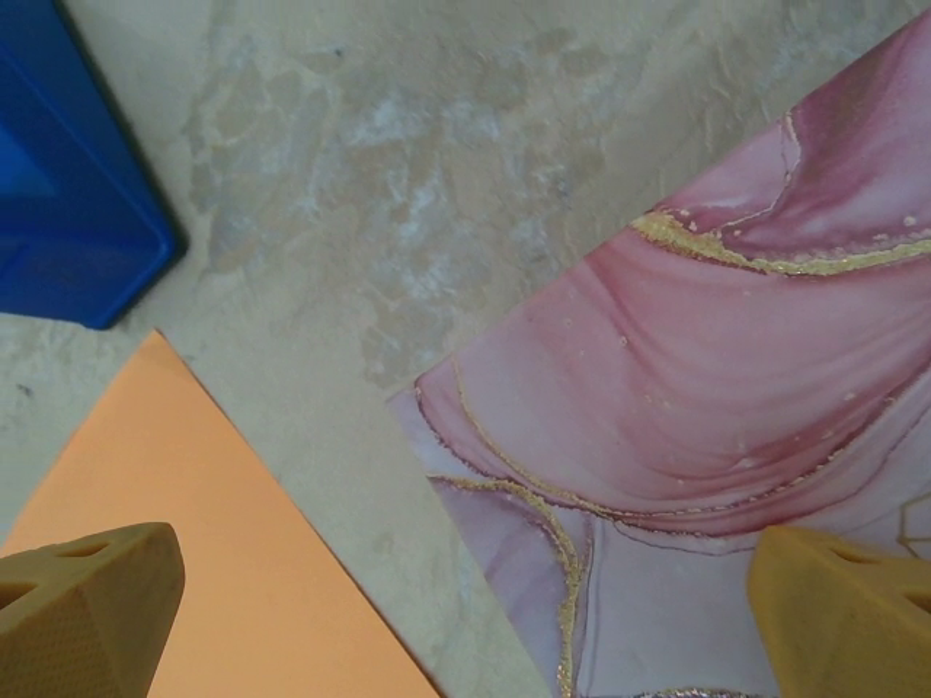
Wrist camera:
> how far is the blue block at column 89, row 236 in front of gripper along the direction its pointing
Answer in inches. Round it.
approx. 5in
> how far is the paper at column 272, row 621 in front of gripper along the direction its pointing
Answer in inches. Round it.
approx. 3in
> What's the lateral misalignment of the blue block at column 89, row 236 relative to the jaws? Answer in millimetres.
left by 132mm
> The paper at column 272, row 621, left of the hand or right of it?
left
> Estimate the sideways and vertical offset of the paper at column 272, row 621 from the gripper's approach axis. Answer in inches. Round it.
left by 3in, then down by 5in
